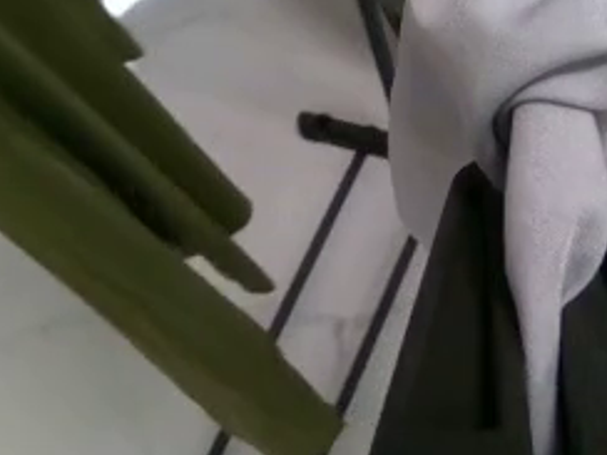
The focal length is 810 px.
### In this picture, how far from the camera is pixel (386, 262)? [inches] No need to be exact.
Roughly 49 in.

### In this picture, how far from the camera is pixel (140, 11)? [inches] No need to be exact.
Roughly 67 in.

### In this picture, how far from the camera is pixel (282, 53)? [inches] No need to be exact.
Roughly 60 in.

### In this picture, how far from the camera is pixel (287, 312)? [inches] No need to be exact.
Roughly 50 in.

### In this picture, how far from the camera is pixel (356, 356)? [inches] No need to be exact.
Roughly 47 in.

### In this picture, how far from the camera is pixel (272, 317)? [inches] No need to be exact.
Roughly 50 in.

